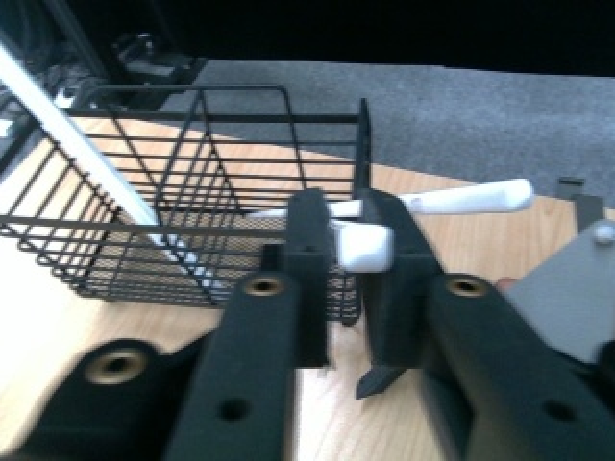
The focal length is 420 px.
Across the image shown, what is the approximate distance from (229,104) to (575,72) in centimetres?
103.3

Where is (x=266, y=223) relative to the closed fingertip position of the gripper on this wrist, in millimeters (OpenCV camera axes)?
(-45, -7, 228)

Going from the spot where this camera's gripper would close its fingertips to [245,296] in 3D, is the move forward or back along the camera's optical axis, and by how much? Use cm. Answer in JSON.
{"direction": "back", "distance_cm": 3.8}

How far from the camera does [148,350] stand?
0.210 ft

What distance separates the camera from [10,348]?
31.3 cm

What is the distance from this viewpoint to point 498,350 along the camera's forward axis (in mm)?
60

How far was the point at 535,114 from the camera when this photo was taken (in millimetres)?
1220

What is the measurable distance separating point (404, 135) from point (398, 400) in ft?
3.544

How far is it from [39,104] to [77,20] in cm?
122.9

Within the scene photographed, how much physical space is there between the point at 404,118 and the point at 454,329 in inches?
51.17

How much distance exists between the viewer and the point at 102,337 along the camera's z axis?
310 millimetres

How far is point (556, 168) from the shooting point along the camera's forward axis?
1.103m

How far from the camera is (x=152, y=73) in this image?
1553 mm

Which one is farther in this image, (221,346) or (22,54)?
(22,54)

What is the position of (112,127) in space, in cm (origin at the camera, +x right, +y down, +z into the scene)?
(-20.7, -10.9, 44.5)

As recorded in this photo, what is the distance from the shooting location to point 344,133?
1244 mm

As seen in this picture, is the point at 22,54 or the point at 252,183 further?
the point at 22,54

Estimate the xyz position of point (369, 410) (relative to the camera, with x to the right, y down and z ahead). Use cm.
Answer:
(4.0, 11.3, 26.2)

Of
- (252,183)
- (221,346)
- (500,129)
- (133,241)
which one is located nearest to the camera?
(221,346)

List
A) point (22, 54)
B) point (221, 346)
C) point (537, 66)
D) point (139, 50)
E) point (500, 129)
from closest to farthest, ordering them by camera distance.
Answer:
point (221, 346)
point (537, 66)
point (500, 129)
point (22, 54)
point (139, 50)

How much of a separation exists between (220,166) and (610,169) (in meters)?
1.178

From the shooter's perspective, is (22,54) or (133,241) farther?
(22,54)

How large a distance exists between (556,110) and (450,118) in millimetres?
306

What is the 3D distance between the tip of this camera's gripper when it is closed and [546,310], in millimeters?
72

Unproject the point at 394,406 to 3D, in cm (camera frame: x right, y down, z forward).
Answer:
(5.5, 11.1, 26.1)

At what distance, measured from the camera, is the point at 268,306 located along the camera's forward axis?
0.071 metres

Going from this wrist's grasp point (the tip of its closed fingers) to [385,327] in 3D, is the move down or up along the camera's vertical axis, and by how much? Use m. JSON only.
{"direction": "down", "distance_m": 0.018}
